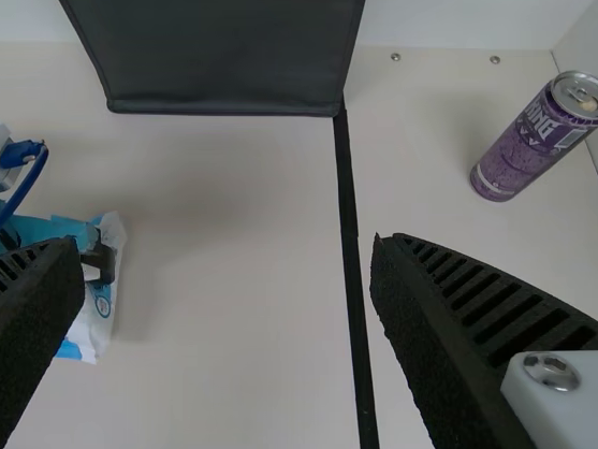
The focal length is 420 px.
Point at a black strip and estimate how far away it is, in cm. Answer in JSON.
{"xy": [365, 423], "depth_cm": 39.1}
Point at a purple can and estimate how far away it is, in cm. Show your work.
Location: (563, 113)
Edges: (520, 114), (558, 160)
Span in the image = sqrt((558 - 520)**2 + (160 - 114)**2) = 60 px
Real span ~ 5.6 cm
Distance = focal length * real span / span in the image = 420 * 5.6 / 60 = 39.2 cm
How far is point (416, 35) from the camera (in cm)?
58.2
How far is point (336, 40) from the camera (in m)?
0.444
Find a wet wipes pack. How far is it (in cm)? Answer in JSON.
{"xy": [88, 337], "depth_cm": 36.5}
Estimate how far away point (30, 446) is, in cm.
37.9
